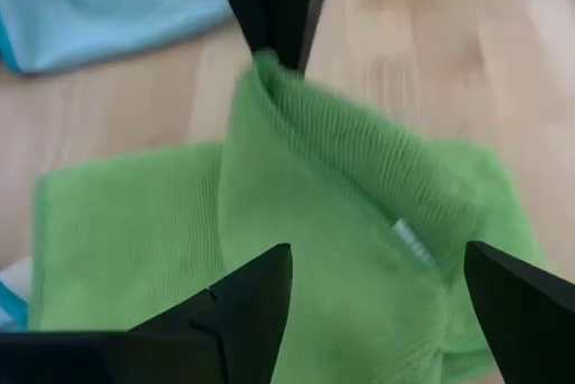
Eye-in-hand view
Input: If the teal stitched hem @ (5,41) swapped spots with whatever lies at the centre of the frame, would the centre item head right or left?
Output: Left.
Input: Along the camera's left-right direction, which way would the small white tag @ (402,228) have to move to get closer to the teal stitched hem @ (5,41): right or left?
Output: Left.
Input: If the camera focused exactly on the small white tag @ (402,228), would the teal stitched hem @ (5,41) be blurred because it lies behind the focus or in front of the focus?
Output: Behind the focus.
